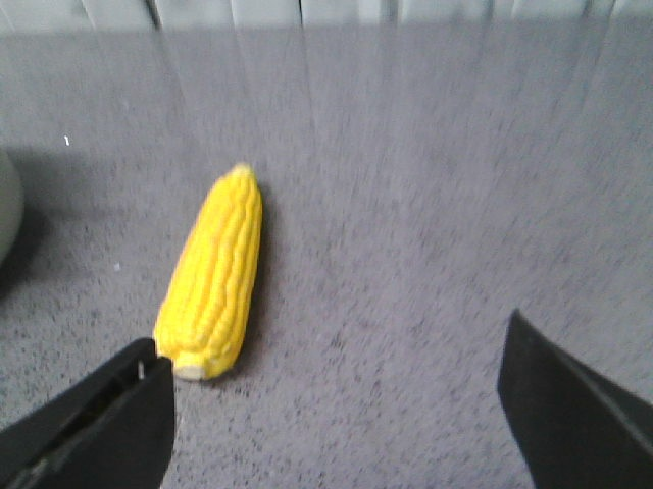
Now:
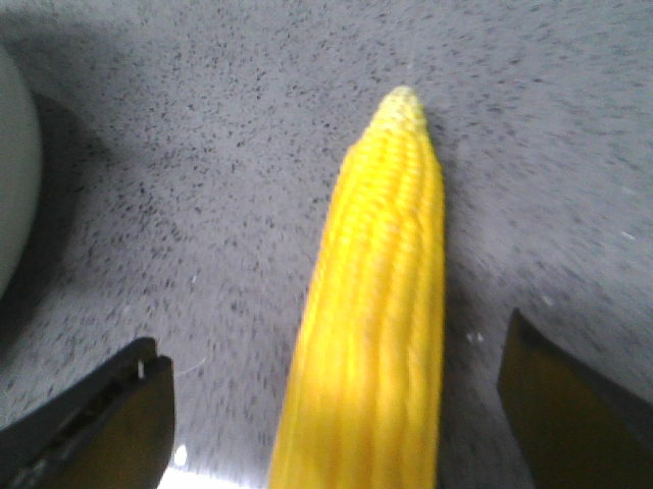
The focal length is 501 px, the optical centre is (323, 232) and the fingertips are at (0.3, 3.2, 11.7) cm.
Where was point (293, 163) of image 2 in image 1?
[184, 211]
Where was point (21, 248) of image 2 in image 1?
[3, 259]
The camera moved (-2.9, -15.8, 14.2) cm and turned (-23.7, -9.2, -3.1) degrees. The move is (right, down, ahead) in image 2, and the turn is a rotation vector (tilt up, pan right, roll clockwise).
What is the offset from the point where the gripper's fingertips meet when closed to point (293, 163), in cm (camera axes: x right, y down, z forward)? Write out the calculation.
Same point in image 1: (184, 211)
Lens distortion: small
With the camera's turn undone = (184, 211) rotated by (23.7, 9.2, 3.1) degrees = (265, -16)
Disparity in y = -16 − 163 = -179 px
Pixels from centre = -16 − 232 = -248 px
Depth = (focal length × move down − pixels from centre × move ahead) / disparity = (501 × (-15.8) − (-248) × 14.2) / (-179) = (-7915.8 − (-3521.6)) / (-179) = -4394.2 / (-179) = 24.5 cm
Right of the camera = (x − centre x) × depth / focal length = (293 − 323) × 24.5 / 501 = -1.5 cm
Down from the camera = (y − centre y) × depth / focal length = (163 − 232) × 24.5 / 501 = -3.4 cm
Offset = (right, down, depth) − fingertips = (-1.5, -3.4, 24.5) − (0.3, 3.2, 11.7) = (-1.8, -6.6, 12.8) cm
Between the fingers? no
